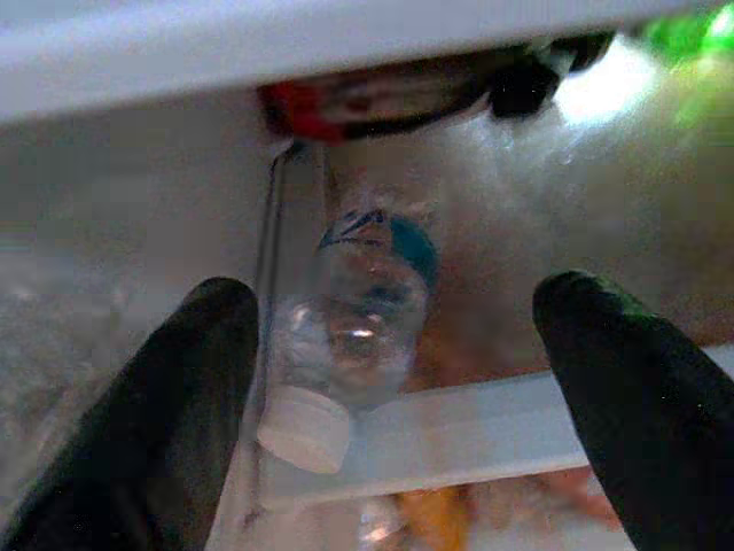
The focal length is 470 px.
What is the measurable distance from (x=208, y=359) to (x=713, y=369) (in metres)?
0.074

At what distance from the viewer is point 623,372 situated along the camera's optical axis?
69mm

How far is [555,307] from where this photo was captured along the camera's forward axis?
0.091 meters

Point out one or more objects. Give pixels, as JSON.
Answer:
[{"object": "clear bottle", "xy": [354, 326]}]

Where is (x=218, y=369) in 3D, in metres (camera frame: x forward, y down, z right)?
(0.075, 0.015, -0.024)

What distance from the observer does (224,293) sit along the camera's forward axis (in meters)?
0.092

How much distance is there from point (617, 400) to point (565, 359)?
15 millimetres

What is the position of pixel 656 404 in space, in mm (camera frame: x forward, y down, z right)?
(63, 18, 39)

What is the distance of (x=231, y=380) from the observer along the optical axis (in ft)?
0.264

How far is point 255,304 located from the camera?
10.2 cm

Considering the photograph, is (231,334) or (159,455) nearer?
(159,455)

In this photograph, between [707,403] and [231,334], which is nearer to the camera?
[707,403]

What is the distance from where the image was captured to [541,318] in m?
0.098

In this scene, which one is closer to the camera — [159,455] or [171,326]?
[159,455]

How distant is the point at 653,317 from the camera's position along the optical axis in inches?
3.17

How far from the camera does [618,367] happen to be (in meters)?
0.070

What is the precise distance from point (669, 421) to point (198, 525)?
0.069 m

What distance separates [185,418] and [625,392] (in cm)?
6.3
